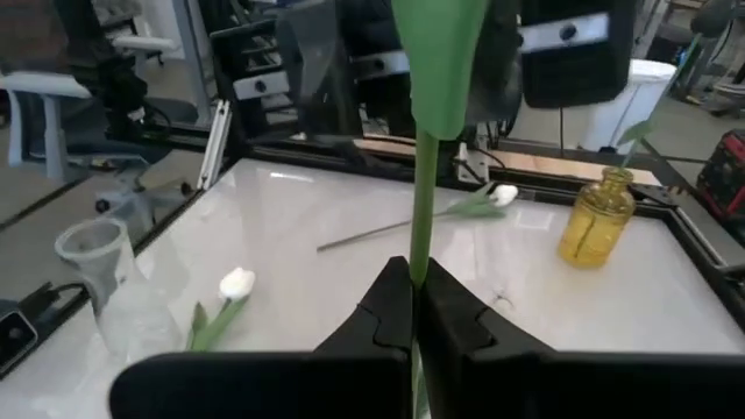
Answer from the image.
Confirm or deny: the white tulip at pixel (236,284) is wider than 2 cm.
Yep
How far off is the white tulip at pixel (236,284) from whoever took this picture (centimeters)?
It's 41.0 cm away.
